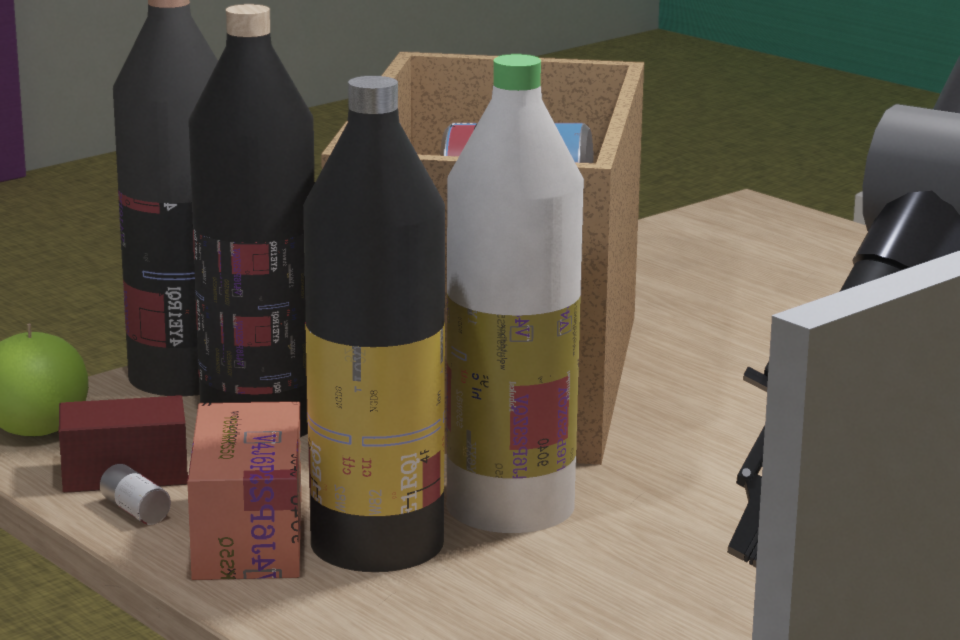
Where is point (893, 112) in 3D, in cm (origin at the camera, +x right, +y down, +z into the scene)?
(23.4, -11.7, 121.0)

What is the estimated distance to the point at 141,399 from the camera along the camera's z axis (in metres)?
1.506

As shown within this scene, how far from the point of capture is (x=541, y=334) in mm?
1375

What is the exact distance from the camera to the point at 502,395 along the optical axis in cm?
138.7

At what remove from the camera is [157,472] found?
4.853 feet

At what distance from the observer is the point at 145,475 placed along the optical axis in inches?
58.20

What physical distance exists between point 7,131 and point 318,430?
341.6 cm

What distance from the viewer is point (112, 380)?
1.663 meters

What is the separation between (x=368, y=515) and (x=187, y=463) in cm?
21.7

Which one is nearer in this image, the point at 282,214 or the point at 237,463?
the point at 237,463

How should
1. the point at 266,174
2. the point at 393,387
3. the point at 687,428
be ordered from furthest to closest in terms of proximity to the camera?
the point at 687,428 > the point at 266,174 > the point at 393,387

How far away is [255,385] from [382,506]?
0.220 m

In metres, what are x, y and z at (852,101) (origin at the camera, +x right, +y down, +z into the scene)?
(0.930, -0.545, 5.332)

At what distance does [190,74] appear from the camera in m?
1.558

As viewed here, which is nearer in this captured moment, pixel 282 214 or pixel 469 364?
pixel 469 364

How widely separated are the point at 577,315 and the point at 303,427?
0.267m

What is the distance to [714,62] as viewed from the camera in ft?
18.679
